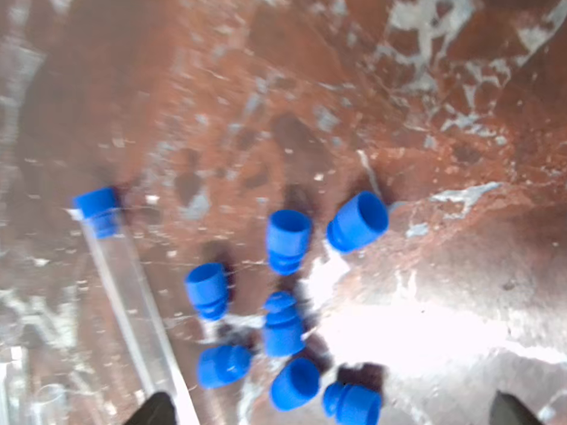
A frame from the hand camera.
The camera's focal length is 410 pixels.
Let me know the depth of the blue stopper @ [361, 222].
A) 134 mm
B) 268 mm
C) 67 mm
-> A) 134 mm
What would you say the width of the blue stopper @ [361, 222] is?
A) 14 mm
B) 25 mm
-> A) 14 mm
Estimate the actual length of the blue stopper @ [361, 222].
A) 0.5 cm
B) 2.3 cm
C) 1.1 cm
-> B) 2.3 cm
